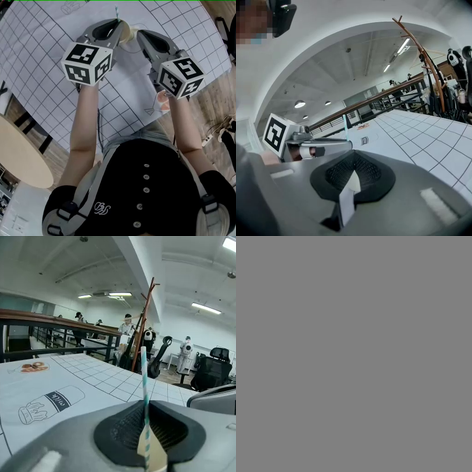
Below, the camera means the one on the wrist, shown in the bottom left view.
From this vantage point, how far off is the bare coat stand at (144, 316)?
85.3 centimetres
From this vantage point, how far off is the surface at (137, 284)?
321.3 centimetres
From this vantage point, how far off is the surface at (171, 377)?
247.9 centimetres
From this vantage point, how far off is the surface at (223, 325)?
223.3 centimetres
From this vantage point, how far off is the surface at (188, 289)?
221.3 centimetres
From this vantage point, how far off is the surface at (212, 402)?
5.3 centimetres
